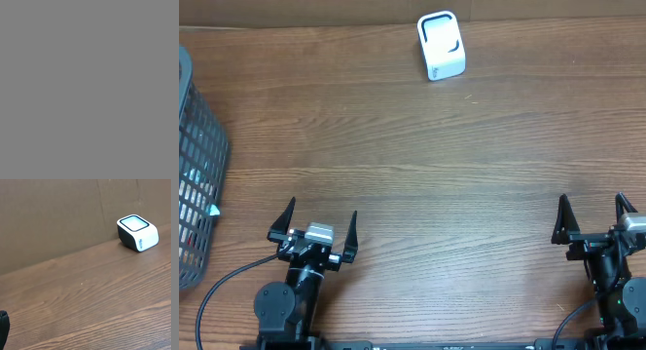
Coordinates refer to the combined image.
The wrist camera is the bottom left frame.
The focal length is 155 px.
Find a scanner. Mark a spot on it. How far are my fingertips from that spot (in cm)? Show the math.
Where the fingertips would meet: pixel (86, 319), depth ≈ 9.5 cm
Scanner: pixel (138, 232), depth ≈ 47.1 cm
Ahead = object depth − fingertip depth = 47.1 − 9.5 = 37.6 cm
Right of the fingertips ≈ 15.4 cm
Down from the fingertips ≈ -13.2 cm
Straight-line distance = √(ahead² + right² + down²) = √(37.6² + 15.4² + (-13.2)²) = 42.7 cm
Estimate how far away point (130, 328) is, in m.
0.273
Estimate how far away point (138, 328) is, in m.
0.269
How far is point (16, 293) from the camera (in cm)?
46.6
